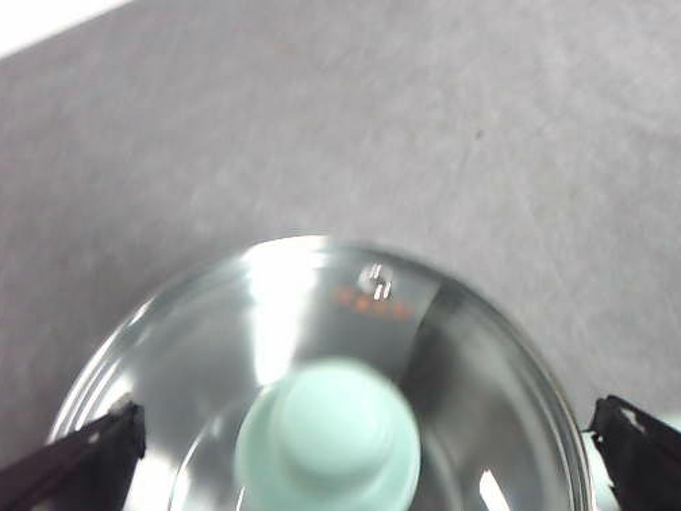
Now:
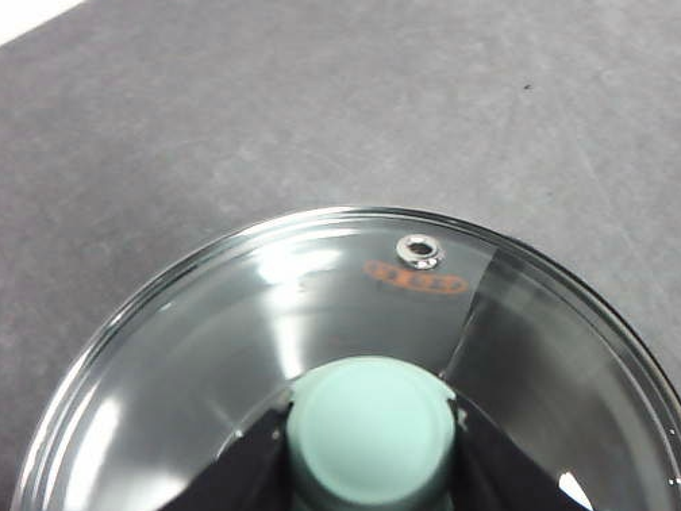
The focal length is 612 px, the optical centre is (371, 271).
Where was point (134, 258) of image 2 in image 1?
[114, 270]
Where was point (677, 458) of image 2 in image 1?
[564, 457]
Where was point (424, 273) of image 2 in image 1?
[380, 303]
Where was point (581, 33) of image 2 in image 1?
[529, 90]
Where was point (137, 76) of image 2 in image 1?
[123, 100]
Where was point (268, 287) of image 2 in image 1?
[251, 306]
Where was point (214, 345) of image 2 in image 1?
[200, 352]
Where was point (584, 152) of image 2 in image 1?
[524, 197]
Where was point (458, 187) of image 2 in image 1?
[413, 221]
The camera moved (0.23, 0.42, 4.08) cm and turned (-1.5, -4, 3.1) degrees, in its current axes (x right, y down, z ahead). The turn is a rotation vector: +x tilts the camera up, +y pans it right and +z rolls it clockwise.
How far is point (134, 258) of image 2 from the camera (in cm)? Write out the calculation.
Match in image 1: (114, 270)
Lens distortion: small
Corrected for the turn = (114, 270) rotated by (1.5, 4, -3.1) degrees = (163, 267)
Parallax in x = 163 - 134 = 29 px
Pixels from centre = 163 - 371 = -208 px
Depth = (focal length · move right - pixels from centre · move ahead) / parallax = (612 · 0.23 - (-208) · 4.08) / 29 = (140.76 - (-848.64)) / 29 = 989.4 / 29 = 34.1 cm
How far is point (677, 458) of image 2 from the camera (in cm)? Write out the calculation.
Match in image 1: (564, 457)
Lens distortion: small
Corrected for the turn = (564, 457) rotated by (1.5, 4, -3.1) degrees = (620, 432)
Parallax in x = 620 - 677 = -57 px
Pixels from centre = 620 - 371 = 249 px
Depth = (focal length · move right - pixels from centre · move ahead) / parallax = (612 · 0.23 - 249 · 4.08) / (-57) = (140.76 - 1015.92) / (-57) = -875.16 / (-57) = 15.4 cm
